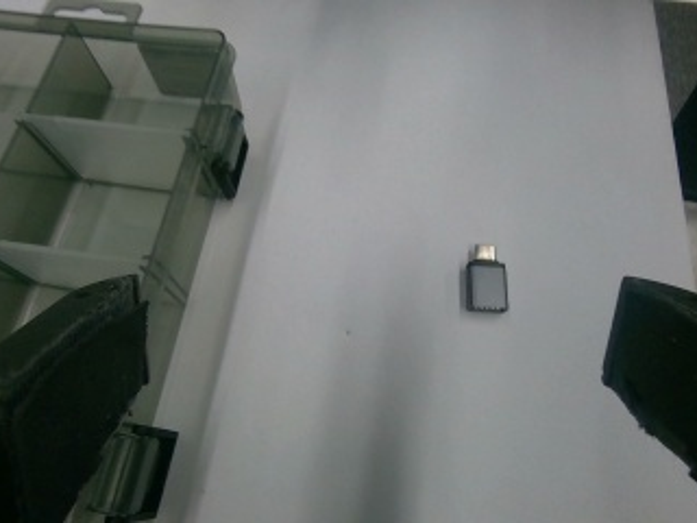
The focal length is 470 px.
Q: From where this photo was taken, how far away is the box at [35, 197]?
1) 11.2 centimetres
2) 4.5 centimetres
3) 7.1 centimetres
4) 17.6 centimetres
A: 4
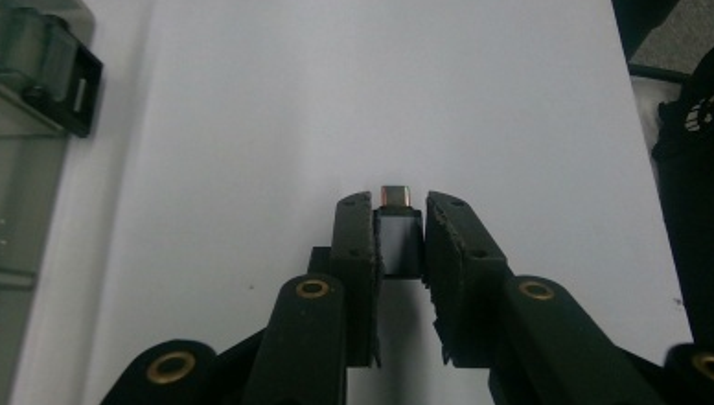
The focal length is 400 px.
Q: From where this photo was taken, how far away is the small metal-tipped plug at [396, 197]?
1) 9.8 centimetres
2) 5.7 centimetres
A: 1
